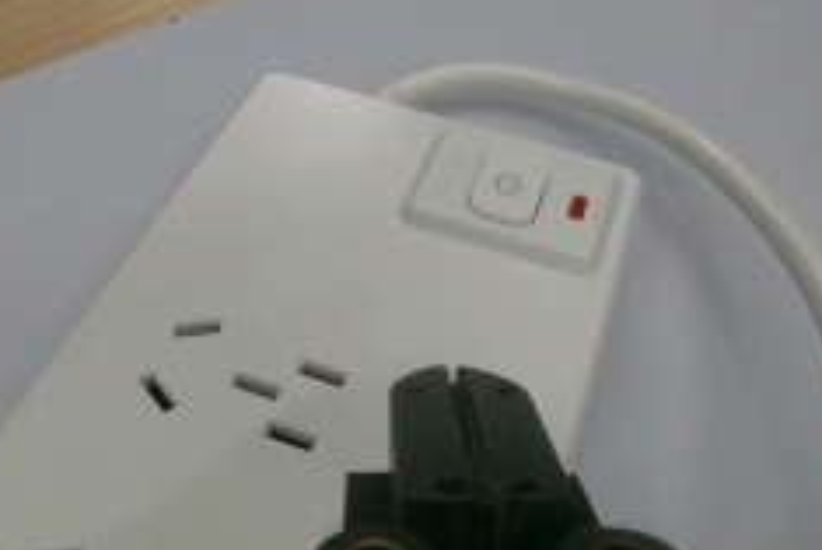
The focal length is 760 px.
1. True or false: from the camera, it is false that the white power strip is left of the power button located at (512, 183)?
false
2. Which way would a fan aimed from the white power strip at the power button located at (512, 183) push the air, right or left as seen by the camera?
right
